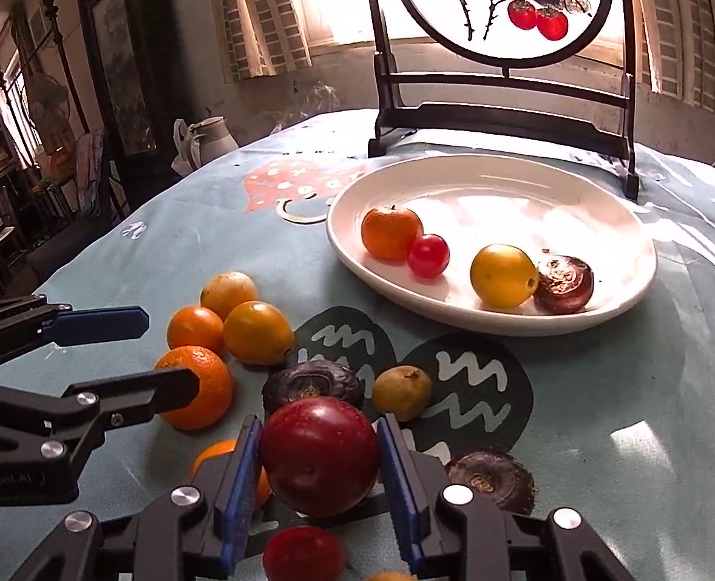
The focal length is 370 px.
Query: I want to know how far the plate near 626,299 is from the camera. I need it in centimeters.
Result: 16.7 cm
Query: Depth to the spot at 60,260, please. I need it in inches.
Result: 54.8 in
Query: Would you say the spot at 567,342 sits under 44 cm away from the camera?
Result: yes
